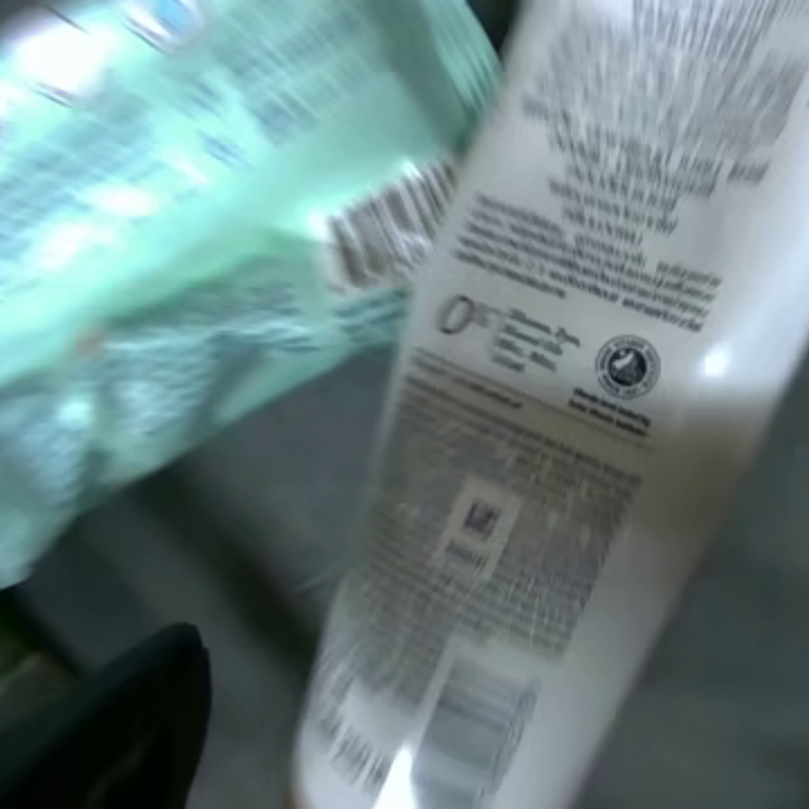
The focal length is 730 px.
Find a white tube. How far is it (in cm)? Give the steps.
Pixel: (704, 124)
Endpoints: (419, 285), (750, 458)
Size in the image = sqrt((750 - 419)^2 + (458 - 285)^2) = 373 px
Real size: about 5.5 cm
Depth = focal length * real size / size in the image = 730 * 5.5 / 373 = 10.8 cm
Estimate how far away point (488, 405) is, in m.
0.106
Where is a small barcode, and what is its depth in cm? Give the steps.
Pixel: (486, 700)
Endpoints: (428, 726), (508, 761)
Size in the image = sqrt((508 - 428)^2 + (761 - 726)^2) = 87 px
Real size: about 1.3 cm
Depth = focal length * real size / size in the image = 730 * 1.3 / 87 = 10.9 cm
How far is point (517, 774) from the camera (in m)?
0.107
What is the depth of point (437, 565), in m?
0.108
